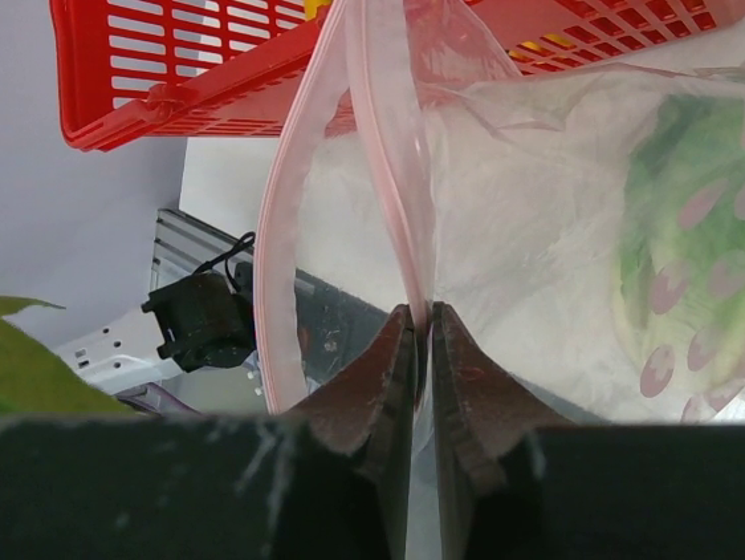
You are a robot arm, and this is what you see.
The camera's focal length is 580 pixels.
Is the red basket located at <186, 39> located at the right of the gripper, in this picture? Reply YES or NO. NO
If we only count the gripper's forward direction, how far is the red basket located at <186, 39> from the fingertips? approximately 360 mm
